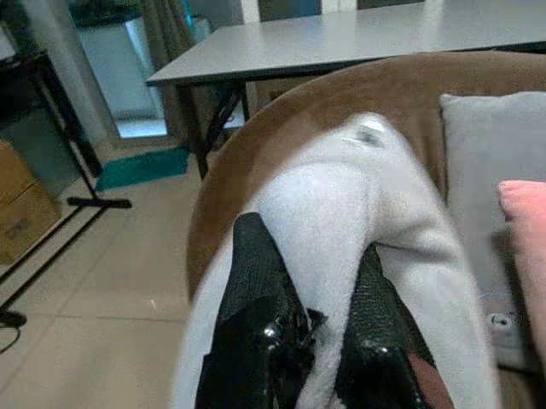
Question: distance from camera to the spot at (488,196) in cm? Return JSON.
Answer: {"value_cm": 48.6}

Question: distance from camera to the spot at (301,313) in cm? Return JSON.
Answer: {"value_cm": 5.7}

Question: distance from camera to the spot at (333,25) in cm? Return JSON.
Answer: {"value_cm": 103.6}

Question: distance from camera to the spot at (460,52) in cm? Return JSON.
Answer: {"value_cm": 64.4}

